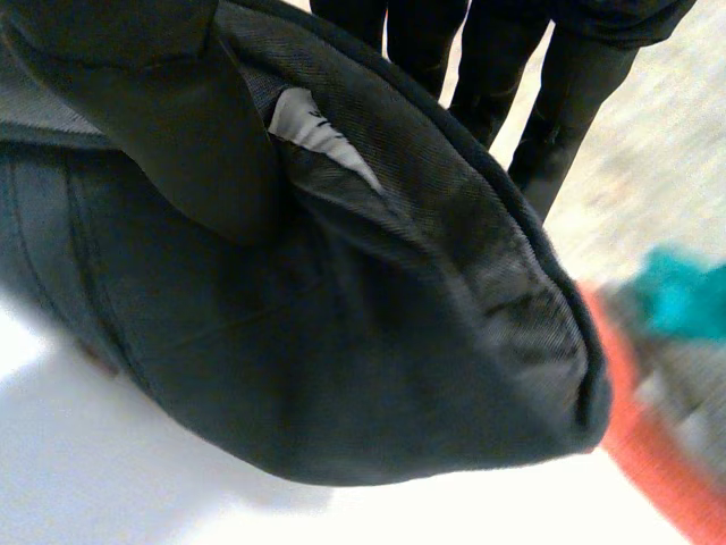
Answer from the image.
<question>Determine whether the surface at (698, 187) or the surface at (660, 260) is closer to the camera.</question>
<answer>The surface at (660, 260).</answer>
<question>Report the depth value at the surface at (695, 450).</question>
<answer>Approx. 26.1cm.</answer>
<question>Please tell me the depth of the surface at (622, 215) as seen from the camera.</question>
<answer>Approx. 62.3cm.</answer>
